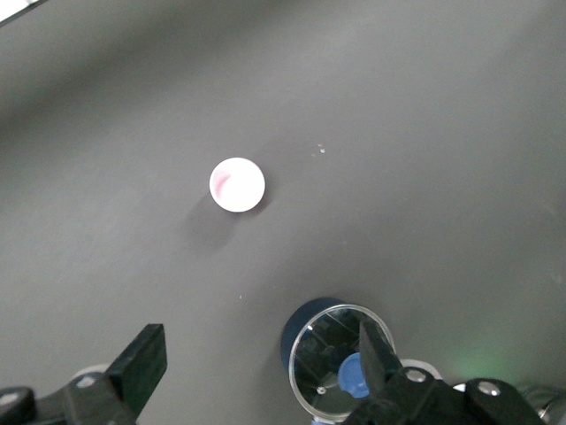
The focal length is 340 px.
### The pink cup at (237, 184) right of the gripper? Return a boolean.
false

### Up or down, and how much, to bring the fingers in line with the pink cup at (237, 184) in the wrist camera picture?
up: 7.8 cm

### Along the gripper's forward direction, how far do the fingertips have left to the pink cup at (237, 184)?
34.0 cm

